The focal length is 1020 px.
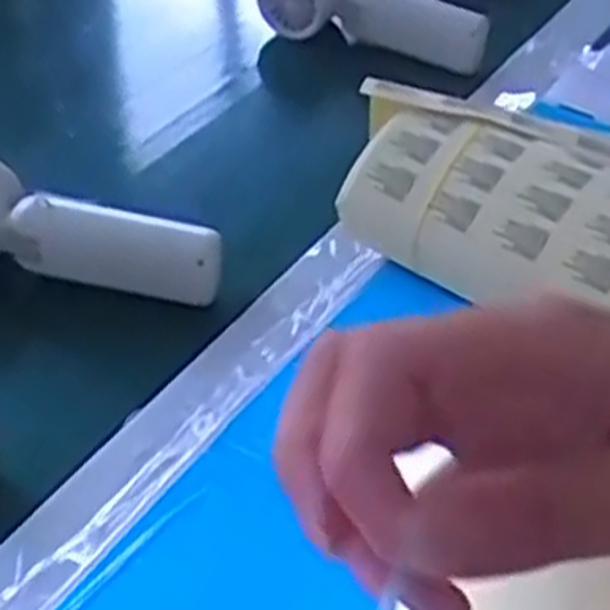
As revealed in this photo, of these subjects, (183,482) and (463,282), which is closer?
(183,482)

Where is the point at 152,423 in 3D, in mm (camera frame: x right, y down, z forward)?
(-70, 55, 474)

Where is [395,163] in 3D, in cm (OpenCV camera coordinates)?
(4.6, -7.3, 52.1)

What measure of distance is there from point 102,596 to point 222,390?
12.4 cm

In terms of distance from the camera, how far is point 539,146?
52.3 cm

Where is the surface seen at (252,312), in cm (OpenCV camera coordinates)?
(-2.7, 0.4, 53.5)

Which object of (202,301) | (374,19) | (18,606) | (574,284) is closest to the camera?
(18,606)

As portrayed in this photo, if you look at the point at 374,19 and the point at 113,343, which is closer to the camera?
the point at 113,343

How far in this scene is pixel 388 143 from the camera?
527 millimetres

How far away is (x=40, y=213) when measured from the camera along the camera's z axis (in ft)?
1.70

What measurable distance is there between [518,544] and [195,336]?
35.1 cm

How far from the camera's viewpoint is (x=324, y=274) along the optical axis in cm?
54.8

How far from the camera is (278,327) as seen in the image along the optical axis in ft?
1.69

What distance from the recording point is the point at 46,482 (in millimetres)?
577

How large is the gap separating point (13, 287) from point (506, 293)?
0.26 m

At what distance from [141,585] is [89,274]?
192 mm

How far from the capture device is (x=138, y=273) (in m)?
0.52

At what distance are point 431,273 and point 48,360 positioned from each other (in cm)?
21.3

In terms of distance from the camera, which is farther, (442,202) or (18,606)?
(442,202)

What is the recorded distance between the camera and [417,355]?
20.1cm

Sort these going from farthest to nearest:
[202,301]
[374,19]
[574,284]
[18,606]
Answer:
1. [374,19]
2. [202,301]
3. [574,284]
4. [18,606]

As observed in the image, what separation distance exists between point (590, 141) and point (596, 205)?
2.89 inches

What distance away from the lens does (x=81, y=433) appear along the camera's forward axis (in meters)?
0.57
